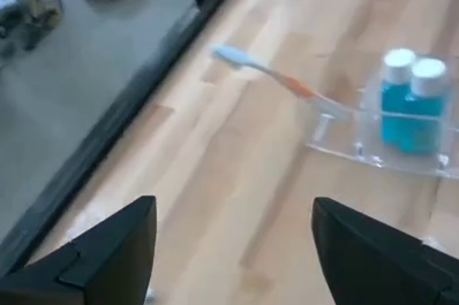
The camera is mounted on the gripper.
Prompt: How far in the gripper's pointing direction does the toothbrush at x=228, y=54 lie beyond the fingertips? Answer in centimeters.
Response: 20.3 cm ahead.

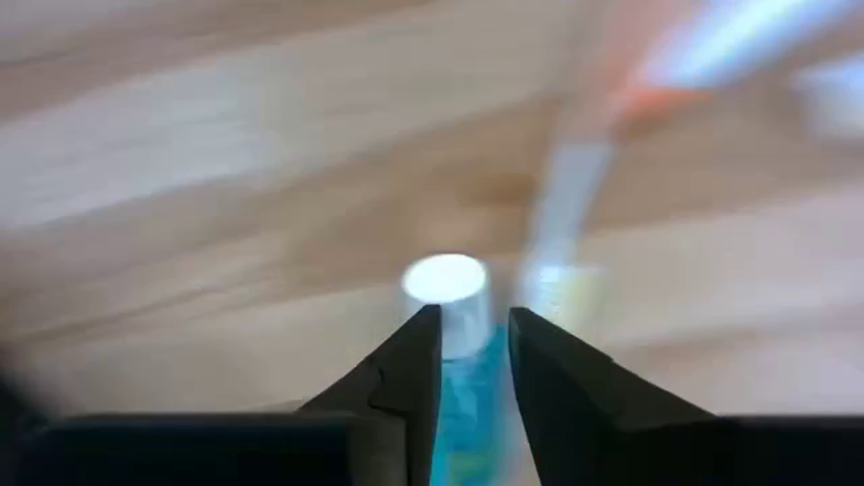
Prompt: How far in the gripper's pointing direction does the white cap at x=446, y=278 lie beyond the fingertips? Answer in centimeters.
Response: 1.6 cm ahead.

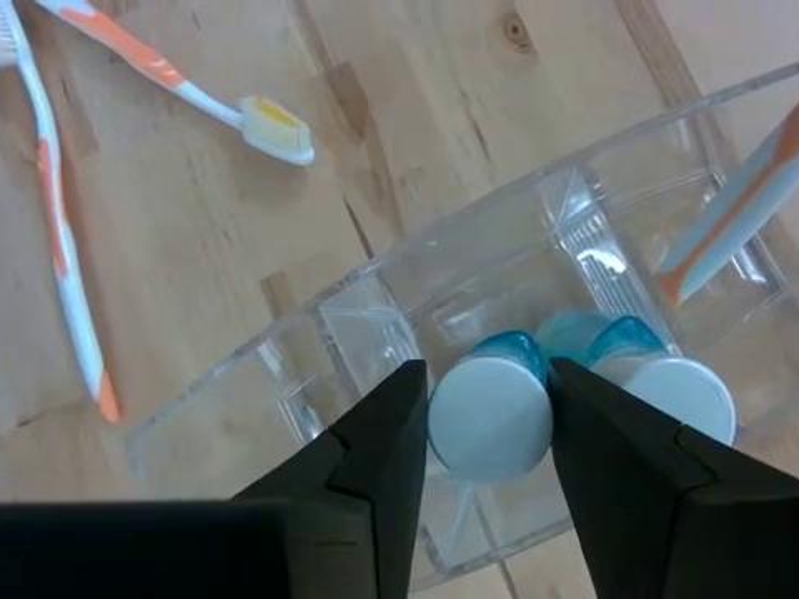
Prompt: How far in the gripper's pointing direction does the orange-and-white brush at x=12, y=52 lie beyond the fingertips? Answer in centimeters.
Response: 14.9 cm ahead.

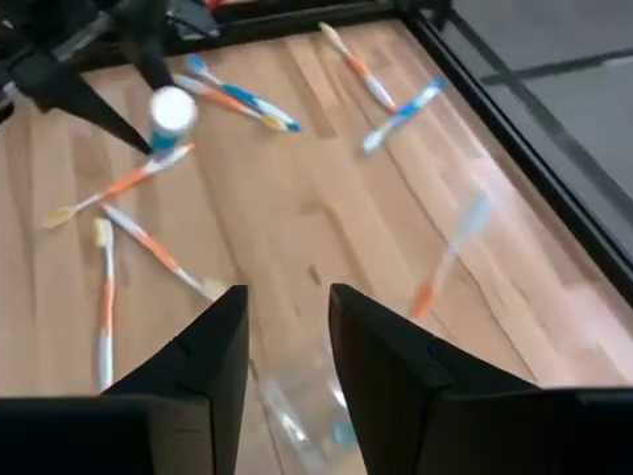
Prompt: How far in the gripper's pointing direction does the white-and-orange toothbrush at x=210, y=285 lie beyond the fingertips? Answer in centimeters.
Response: 26.4 cm ahead.

